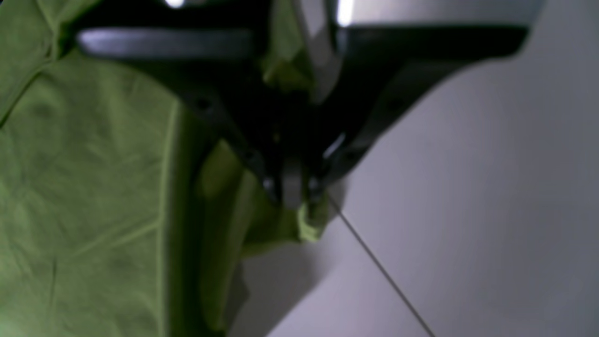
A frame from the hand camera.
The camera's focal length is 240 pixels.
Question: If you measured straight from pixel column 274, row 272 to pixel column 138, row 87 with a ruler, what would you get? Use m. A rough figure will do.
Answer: roughly 0.12 meters

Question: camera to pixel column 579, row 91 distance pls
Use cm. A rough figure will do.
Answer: The depth is 11 centimeters.

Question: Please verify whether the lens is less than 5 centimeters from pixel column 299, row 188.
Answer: No.

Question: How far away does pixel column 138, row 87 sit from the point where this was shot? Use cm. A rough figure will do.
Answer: It's 13 centimeters away.

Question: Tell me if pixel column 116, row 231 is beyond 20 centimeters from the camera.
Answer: No.

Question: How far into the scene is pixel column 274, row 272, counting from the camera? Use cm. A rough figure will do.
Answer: It's 13 centimeters away.

